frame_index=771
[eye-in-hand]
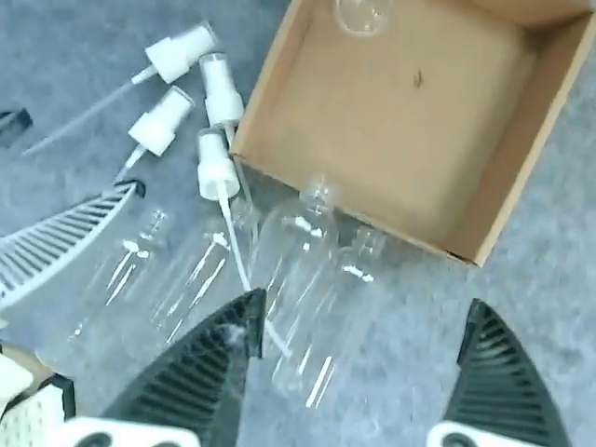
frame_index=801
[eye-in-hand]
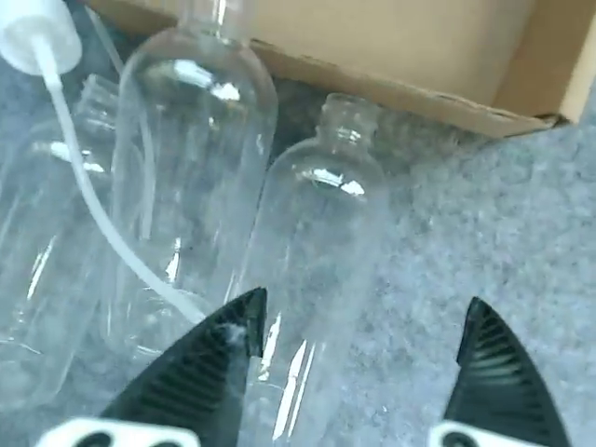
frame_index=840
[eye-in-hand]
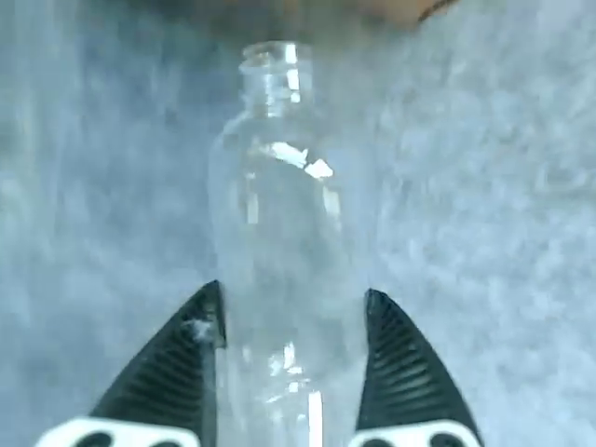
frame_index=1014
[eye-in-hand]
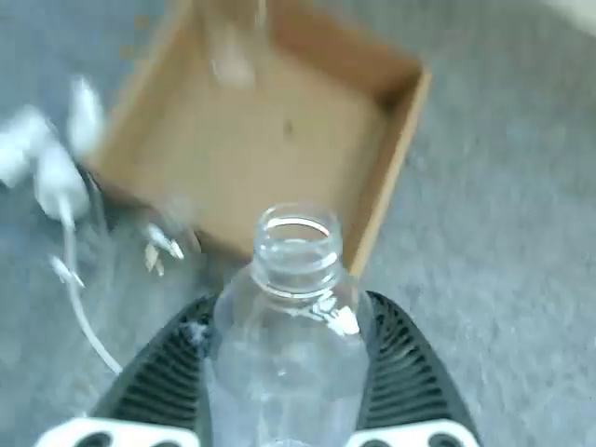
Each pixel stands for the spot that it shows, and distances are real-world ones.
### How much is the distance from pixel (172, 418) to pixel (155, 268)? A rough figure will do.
My estimate is 0.18 m.

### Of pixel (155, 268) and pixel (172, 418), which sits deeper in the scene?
It would be pixel (155, 268).

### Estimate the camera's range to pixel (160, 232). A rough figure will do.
Looks like 0.20 m.

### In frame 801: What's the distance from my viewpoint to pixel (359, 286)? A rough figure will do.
0.16 m or so.

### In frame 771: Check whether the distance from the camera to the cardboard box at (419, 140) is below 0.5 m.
yes

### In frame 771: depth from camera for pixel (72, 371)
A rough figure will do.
Approximately 0.28 m.

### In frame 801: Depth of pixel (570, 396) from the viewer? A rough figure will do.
I'd estimate 0.16 m.

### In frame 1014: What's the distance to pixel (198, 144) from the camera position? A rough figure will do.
Pixel (198, 144) sits about 0.27 m away.

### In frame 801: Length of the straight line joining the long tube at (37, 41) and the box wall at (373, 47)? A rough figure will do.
My estimate is 0.11 m.

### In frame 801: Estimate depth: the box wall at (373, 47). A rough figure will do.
Approximately 0.15 m.

